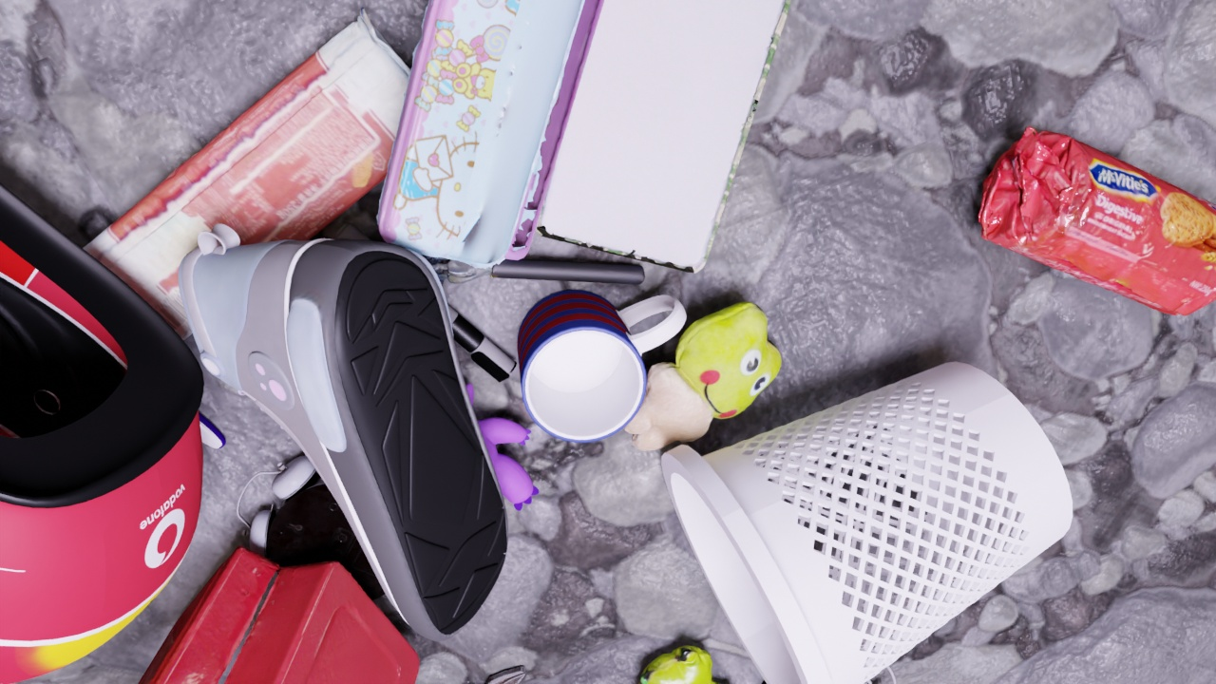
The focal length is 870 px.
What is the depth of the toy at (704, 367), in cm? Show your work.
Edge pixels: (766, 316), (636, 447)
Physical span ≈ 12.1 cm
Span in the image = √((766 - 636)² + (447 - 316)²) = 185 px
Distance from the camera = focal length · physical span / span in the image = 870 · 12.1 / 185 = 56.9 cm
